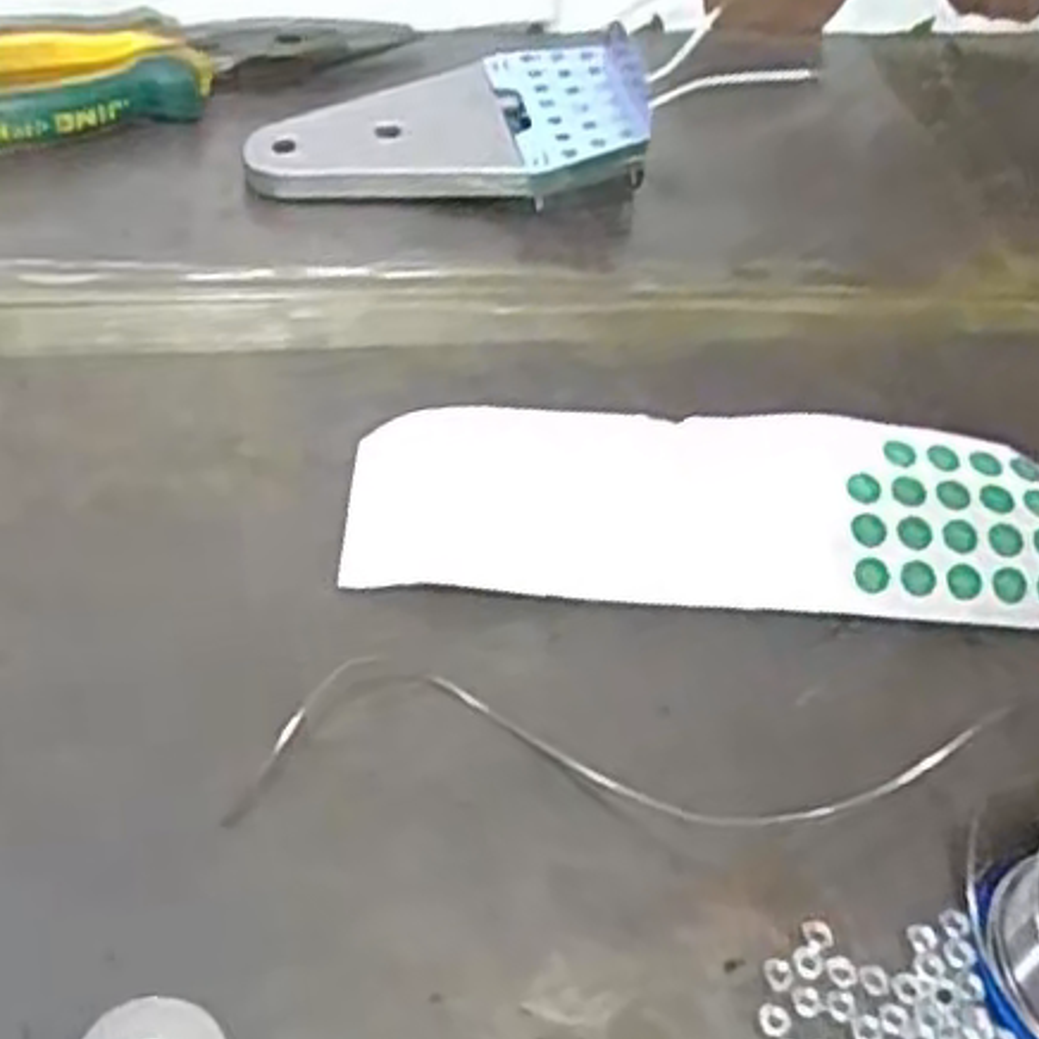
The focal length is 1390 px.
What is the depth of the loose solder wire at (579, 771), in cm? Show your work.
Opposite edges: (271, 742), (965, 747)
Actual span ~ 16.9 cm
Span in the image = sqrt((965 - 271)**2 + (747 - 742)**2) = 694 px
Depth = focal length * actual span / span in the image = 1390 * 16.9 / 694 = 33.8 cm
